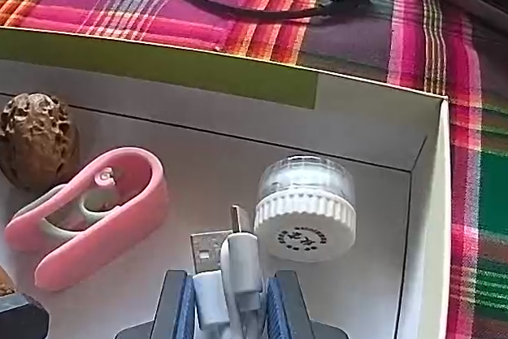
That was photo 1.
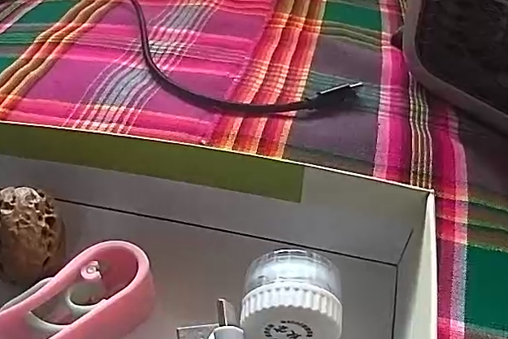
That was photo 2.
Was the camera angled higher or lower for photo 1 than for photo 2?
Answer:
lower
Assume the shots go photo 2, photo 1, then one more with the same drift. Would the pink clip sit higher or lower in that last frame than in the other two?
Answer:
higher
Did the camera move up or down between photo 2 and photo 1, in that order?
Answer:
down
